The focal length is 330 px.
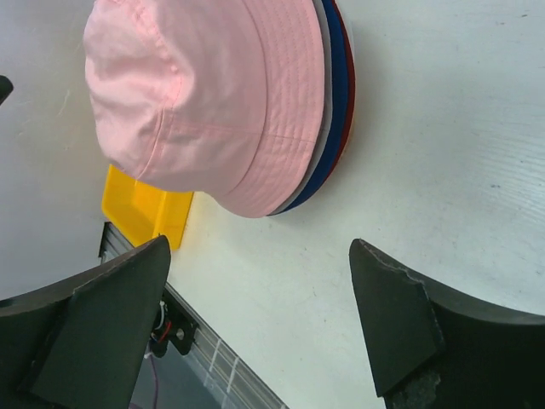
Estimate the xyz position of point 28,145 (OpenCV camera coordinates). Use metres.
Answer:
(-0.488, -0.128, 0.658)

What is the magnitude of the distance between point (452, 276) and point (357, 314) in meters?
0.112

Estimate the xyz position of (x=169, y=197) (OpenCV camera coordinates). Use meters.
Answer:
(-0.172, -0.021, 0.559)

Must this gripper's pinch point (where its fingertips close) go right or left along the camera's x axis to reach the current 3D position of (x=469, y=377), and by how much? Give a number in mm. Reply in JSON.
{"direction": "right", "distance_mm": 43}

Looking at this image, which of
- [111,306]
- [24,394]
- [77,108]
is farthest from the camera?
[77,108]

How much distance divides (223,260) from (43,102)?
48.7cm

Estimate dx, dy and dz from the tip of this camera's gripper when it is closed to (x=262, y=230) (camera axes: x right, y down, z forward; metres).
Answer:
(-0.008, 0.013, 0.331)

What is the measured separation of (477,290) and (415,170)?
12.5 cm

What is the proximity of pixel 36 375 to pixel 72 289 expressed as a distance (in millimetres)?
24

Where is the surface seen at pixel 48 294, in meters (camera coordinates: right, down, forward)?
(-0.056, 0.021, 0.082)

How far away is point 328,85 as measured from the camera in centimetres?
27.1

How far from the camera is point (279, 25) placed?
25.3 cm

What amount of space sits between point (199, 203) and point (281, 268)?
21.4 centimetres

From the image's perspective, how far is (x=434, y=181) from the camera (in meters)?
0.325

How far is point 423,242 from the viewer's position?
33.0 cm

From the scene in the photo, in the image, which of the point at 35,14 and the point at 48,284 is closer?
the point at 35,14

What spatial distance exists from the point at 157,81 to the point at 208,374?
482 mm

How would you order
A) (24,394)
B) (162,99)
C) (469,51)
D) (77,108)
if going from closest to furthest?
(24,394) → (162,99) → (469,51) → (77,108)

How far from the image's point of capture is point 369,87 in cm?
37.7

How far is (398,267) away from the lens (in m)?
0.108

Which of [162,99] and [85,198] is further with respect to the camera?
[85,198]

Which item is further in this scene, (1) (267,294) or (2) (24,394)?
(1) (267,294)

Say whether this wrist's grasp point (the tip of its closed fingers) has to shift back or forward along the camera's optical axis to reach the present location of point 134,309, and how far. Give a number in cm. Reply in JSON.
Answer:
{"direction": "back", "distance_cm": 3.8}

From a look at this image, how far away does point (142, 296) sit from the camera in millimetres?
119

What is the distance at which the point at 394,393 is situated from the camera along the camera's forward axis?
0.095 metres

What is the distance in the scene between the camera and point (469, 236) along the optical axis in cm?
30.3

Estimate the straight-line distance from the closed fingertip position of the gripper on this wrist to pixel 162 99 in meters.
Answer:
0.143
